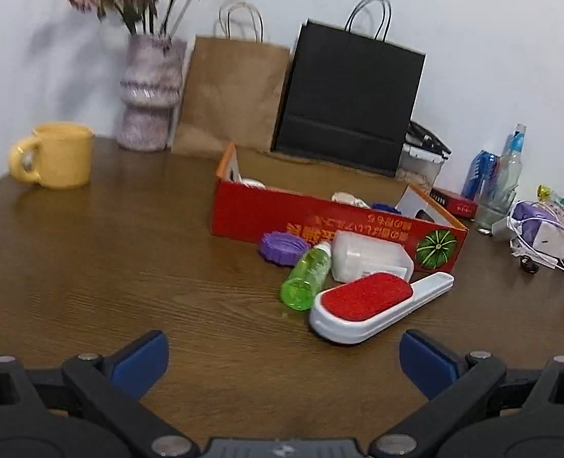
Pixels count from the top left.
Of point (551, 376) and point (250, 57), the camera is closer to point (551, 376).
From the camera's viewpoint, the farther of point (44, 345) and point (95, 248) is point (95, 248).
In the depth comparison of point (24, 320) and point (52, 24), the closer one is point (24, 320).
The direct distance between point (392, 7) and point (95, 248) works out to 77.8 cm.
Point (392, 7) is at a depth of 73.9 cm.
The segment joining point (44, 345) and point (24, 320) has a length of 3.5 cm.
